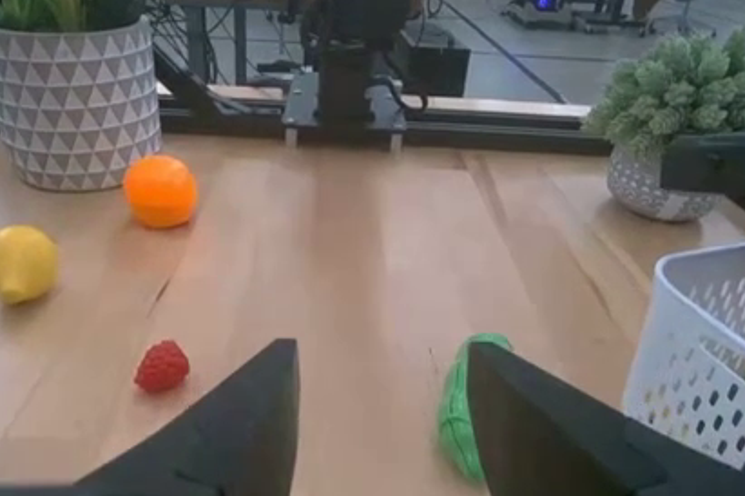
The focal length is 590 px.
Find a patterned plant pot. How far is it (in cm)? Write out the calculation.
Pixel: (69, 80)
Edges: (64, 34), (75, 191)
Size in the image = sqrt((75 - 64)^2 + (191 - 34)^2) = 157 px
True size: about 12.2 cm
Depth = focal length * true size / size in the image = 590 * 12.2 / 157 = 45.8 cm
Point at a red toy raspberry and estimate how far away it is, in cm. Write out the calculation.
Pixel: (162, 372)
Edges: (145, 390), (179, 348)
Size in the image = sqrt((179 - 145)^2 + (390 - 348)^2) = 54 px
True size: about 2.7 cm
Depth = focal length * true size / size in the image = 590 * 2.7 / 54 = 29.5 cm
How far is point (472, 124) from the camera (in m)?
0.651
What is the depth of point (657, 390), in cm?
26.7
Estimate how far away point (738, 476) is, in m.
0.060
